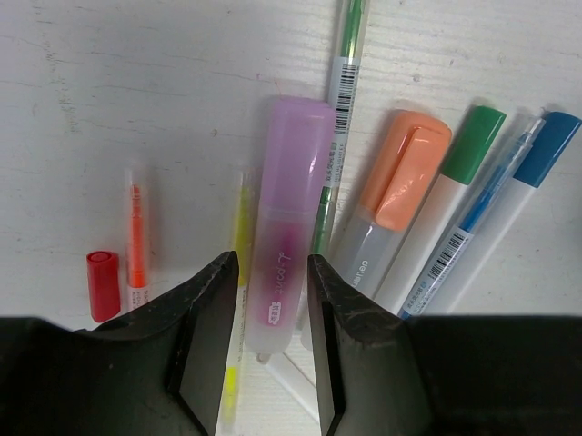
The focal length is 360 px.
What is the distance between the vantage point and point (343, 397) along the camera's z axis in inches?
2.68

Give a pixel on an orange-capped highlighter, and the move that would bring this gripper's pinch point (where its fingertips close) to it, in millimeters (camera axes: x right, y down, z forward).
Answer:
[400, 173], offset (50, -35, -12)

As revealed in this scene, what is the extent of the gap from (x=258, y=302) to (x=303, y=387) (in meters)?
0.072

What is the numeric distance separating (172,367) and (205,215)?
0.093m

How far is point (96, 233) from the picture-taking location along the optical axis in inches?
6.08

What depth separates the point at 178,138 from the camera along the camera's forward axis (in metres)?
0.141

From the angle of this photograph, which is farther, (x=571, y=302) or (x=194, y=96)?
(x=571, y=302)

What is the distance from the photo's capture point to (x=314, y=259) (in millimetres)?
134

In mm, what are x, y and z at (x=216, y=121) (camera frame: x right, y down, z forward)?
(-26, -39, 140)

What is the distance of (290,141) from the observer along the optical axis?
0.130 meters

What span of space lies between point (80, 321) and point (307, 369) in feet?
0.391

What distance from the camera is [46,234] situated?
153mm

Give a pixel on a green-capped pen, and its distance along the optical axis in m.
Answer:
[477, 136], 0.143 m

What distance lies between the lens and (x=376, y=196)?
14.4 centimetres

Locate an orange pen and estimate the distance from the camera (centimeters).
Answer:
[137,228], 15.1 centimeters

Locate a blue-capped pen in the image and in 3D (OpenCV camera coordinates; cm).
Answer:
(536, 154), at (10.6, -2.8, 14.7)

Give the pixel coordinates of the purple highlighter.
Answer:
(289, 201)

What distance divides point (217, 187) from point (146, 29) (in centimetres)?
6.3

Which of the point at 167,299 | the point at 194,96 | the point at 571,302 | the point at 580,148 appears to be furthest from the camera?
the point at 571,302

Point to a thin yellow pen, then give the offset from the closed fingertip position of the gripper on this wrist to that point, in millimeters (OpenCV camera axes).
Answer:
(241,219), offset (-13, -18, 5)

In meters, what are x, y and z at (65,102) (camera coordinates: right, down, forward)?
(-0.082, -0.045, 0.133)

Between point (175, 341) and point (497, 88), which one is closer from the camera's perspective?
point (175, 341)

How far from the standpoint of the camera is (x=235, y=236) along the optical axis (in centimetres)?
15.8
